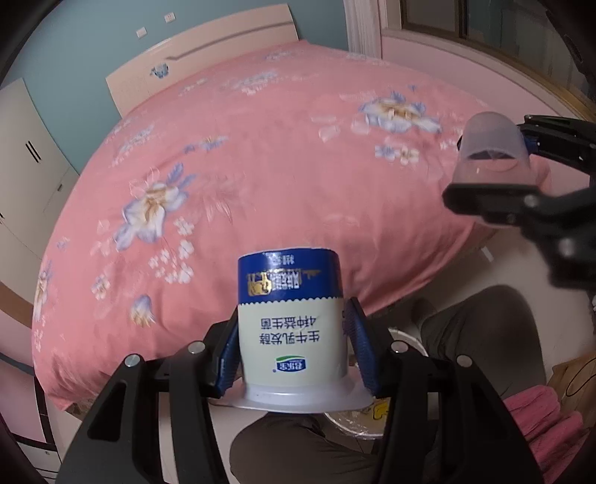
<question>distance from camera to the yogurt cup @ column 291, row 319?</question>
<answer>~7.7 centimeters</answer>
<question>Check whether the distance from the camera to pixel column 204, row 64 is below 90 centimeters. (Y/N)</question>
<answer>N</answer>
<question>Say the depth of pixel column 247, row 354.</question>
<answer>~7.9 centimeters</answer>
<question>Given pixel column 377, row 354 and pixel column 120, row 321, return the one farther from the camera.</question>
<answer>pixel column 120, row 321</answer>
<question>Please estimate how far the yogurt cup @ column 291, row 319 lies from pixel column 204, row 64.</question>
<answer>~225.3 centimeters</answer>
